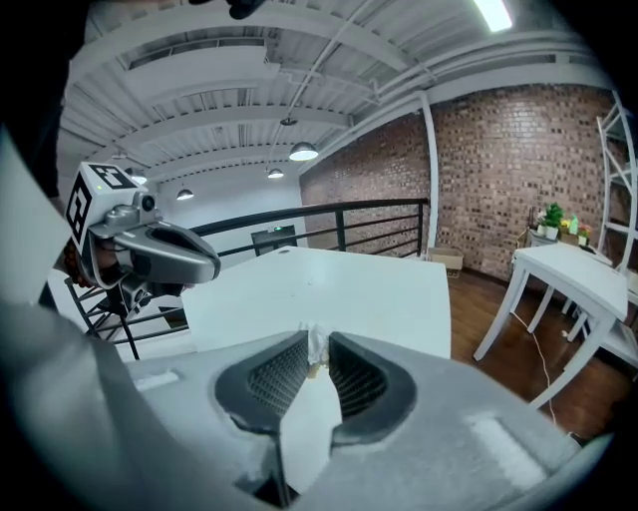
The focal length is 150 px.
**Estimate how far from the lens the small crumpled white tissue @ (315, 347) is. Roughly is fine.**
0.1 meters

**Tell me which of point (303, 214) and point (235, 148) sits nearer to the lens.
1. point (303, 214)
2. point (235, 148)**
1

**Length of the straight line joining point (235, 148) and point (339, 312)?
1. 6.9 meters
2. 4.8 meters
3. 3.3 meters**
2

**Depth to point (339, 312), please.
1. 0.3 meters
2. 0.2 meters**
1

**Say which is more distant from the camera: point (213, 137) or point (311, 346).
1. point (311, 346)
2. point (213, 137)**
2

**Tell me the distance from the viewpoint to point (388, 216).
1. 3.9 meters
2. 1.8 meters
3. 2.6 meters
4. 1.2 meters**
3

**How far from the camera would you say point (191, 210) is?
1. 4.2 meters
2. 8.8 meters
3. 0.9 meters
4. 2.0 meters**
1

